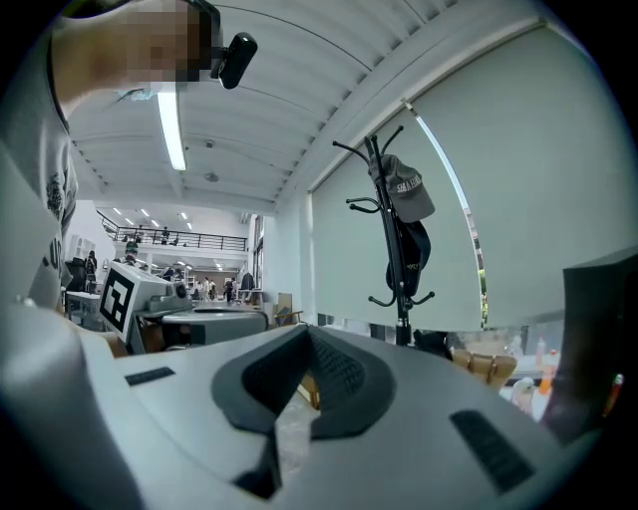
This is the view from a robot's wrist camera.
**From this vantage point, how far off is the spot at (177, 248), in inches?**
115

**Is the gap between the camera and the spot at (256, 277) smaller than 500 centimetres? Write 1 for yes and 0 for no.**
1

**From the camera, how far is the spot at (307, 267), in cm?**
205

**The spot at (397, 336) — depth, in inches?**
16

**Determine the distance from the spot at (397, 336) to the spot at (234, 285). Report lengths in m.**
3.68

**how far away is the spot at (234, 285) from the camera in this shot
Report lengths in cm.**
336

